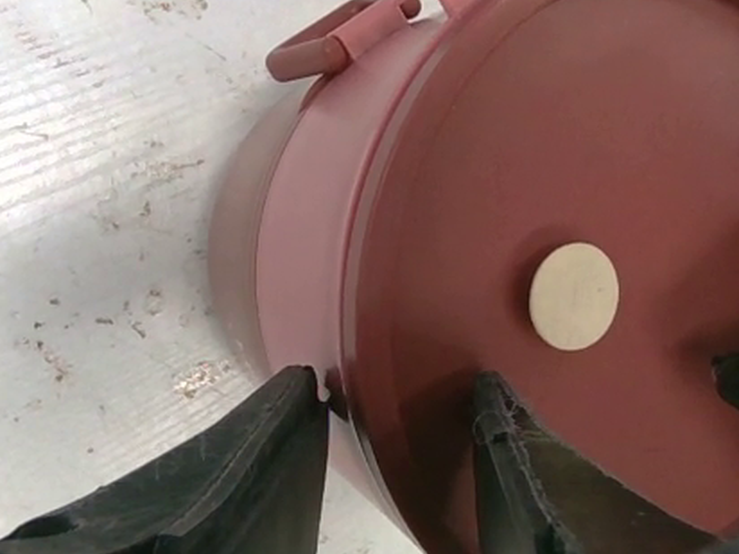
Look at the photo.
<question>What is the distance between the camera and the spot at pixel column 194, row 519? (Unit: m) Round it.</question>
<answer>0.08m</answer>
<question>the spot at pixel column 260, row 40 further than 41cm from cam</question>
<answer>no</answer>
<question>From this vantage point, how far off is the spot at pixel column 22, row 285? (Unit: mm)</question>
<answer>266mm</answer>
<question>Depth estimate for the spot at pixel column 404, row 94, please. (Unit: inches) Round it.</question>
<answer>5in</answer>
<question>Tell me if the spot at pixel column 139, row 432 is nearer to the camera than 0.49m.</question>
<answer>yes</answer>
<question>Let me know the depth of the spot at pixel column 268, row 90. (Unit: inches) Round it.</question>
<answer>11in</answer>
